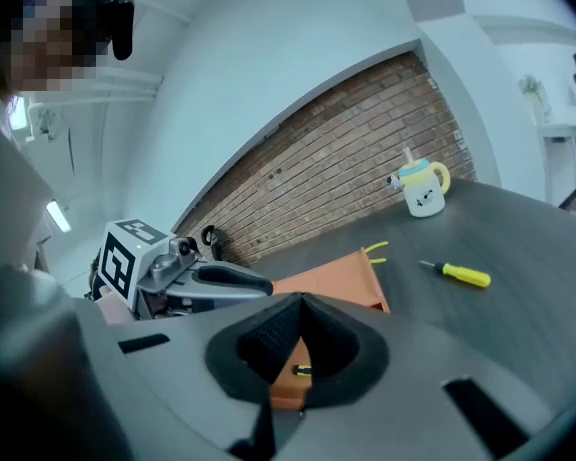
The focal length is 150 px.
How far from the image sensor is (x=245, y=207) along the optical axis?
1.134 meters

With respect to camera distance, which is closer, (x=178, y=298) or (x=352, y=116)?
(x=178, y=298)

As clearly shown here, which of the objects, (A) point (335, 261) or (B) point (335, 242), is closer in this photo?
(A) point (335, 261)

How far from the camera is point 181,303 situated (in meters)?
0.126

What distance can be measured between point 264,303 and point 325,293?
0.190 m

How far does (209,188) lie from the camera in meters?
1.140

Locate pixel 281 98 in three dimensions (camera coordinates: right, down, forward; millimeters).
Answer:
(-46, -675, 619)

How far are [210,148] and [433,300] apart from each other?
4.186 feet

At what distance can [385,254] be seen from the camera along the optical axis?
0.341m

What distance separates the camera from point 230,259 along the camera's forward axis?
4.815ft

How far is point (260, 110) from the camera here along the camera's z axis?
0.688 m

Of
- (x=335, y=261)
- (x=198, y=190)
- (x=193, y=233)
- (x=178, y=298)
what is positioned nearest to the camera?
(x=178, y=298)

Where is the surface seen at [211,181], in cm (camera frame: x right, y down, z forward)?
(-58.2, -36.2, 105.1)

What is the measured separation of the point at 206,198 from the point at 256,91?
979mm

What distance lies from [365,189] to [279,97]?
2.220 feet

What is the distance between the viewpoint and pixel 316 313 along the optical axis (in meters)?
0.090

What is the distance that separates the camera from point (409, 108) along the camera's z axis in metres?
0.479

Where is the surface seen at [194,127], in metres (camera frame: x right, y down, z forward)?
(-0.725, -0.762, 0.911)

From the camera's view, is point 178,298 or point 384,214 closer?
point 178,298

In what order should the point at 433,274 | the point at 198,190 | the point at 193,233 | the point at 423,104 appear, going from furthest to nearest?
the point at 193,233
the point at 198,190
the point at 423,104
the point at 433,274

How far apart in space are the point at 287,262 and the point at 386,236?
432mm

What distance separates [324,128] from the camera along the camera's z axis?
27.81 inches

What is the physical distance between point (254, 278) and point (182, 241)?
0.102 m
